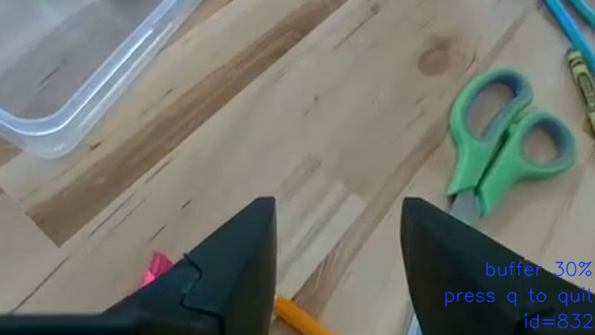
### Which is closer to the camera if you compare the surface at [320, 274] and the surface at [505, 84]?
The surface at [320, 274].

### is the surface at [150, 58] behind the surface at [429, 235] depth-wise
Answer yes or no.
Yes.

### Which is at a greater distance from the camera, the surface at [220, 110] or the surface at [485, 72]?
The surface at [485, 72].

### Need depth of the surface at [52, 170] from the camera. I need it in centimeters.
21.3 centimetres.

